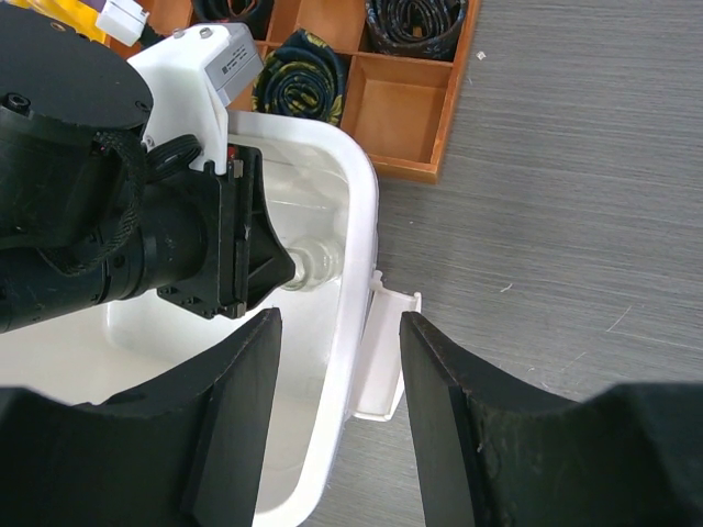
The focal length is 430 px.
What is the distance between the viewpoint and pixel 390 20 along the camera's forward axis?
360 mm

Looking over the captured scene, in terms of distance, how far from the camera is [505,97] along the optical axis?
38.2 cm

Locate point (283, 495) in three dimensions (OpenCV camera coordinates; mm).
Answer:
(-34, 126, 238)

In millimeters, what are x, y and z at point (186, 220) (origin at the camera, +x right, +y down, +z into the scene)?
(-81, -25, 218)

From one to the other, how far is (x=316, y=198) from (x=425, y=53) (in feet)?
0.486

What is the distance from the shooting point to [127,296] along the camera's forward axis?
8.17 inches

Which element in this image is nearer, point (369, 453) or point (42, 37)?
point (42, 37)

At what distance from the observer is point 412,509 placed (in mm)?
389

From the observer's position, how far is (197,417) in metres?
0.068

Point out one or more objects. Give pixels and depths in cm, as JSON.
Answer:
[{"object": "wooden tray", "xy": [401, 110], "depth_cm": 40.0}]

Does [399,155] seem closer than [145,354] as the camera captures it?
Yes

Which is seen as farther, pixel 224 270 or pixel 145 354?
pixel 145 354

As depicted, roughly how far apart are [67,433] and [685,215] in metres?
0.435

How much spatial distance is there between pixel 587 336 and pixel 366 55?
0.302 m

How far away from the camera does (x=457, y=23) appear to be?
1.094ft

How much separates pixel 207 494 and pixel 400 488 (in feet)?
1.200

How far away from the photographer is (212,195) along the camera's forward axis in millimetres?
225

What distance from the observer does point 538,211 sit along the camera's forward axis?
0.373 metres
